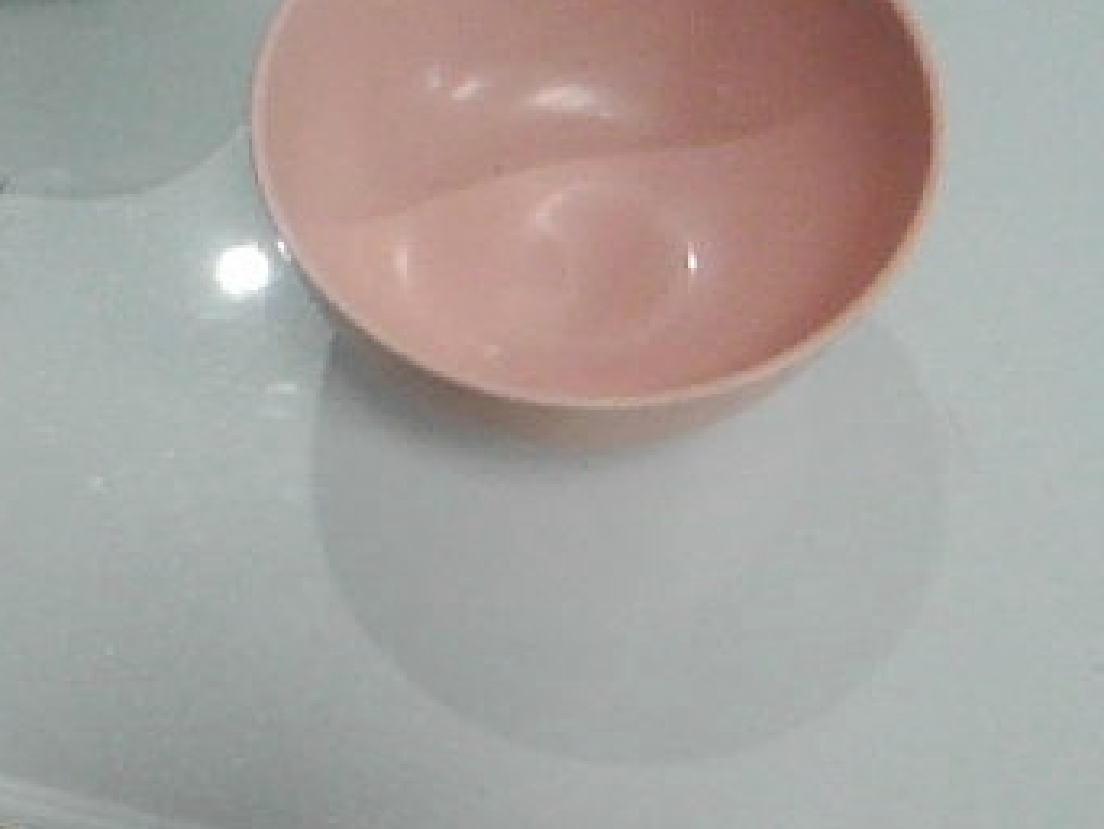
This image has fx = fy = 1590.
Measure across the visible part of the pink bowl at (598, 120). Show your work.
Physical size: about 13.4 cm
Edges: (253, 132), (937, 132)
Apparent size = 937 - 253 = 684 px
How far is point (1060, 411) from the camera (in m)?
0.35
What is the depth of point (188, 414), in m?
0.36
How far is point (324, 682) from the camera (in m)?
0.33
